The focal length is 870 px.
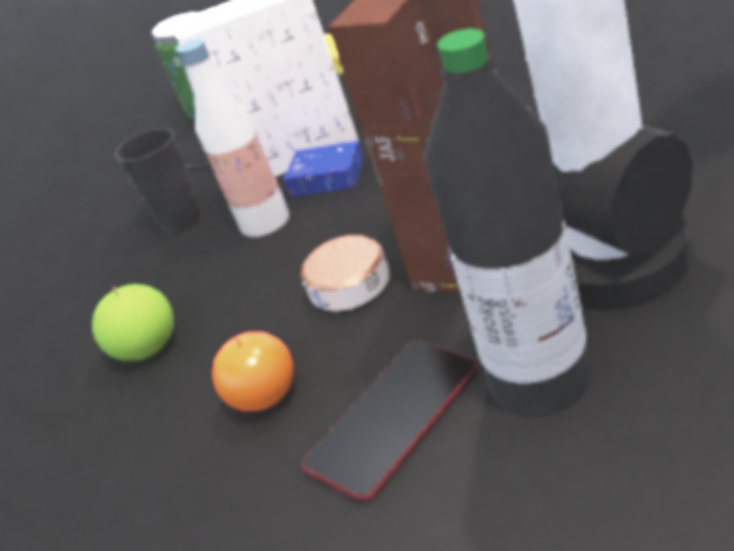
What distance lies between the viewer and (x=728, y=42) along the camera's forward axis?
1.080 metres

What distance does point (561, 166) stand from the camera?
723 mm

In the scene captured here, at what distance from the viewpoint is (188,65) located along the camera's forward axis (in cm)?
91.4

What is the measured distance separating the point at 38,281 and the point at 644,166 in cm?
73.9

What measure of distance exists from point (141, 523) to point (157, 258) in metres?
0.388

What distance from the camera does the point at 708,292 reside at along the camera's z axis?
746 millimetres

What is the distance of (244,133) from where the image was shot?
0.957m

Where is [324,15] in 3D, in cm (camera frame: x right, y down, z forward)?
(-7.7, -47.1, 155.4)

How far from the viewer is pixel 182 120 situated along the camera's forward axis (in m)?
1.349

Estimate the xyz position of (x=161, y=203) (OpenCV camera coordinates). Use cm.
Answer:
(-24.2, -8.7, 105.2)

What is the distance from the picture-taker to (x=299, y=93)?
3.546 feet

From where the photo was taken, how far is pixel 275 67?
1.053 metres

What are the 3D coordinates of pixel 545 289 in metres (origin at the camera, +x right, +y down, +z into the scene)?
(0.129, 0.010, 0.621)

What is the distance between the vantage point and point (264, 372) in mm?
759
